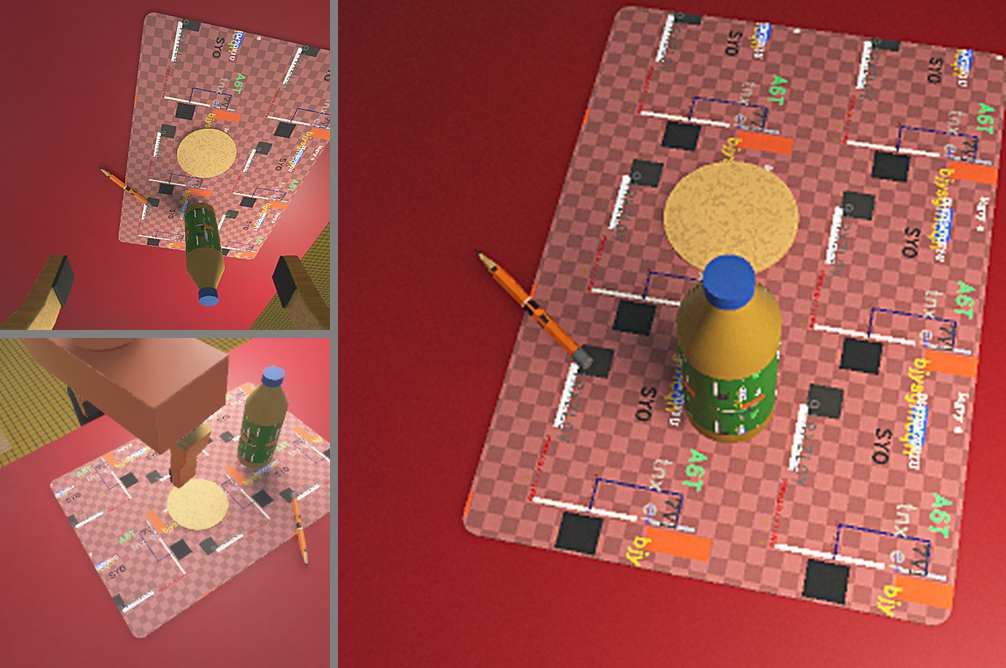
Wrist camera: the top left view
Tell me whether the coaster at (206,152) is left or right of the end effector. For the coaster at (206,152), it's right.
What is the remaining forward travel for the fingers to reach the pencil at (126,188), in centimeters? Around 29.4 centimeters forward.
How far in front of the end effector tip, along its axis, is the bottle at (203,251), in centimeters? Roughly 18.9 centimeters ahead of the tips.
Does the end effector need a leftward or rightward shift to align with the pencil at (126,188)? The pencil at (126,188)? left.
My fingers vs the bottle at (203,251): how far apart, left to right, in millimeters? Approximately 54 millimeters to the right.
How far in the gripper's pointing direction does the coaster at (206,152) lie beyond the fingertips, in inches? Close to 11.6 inches.
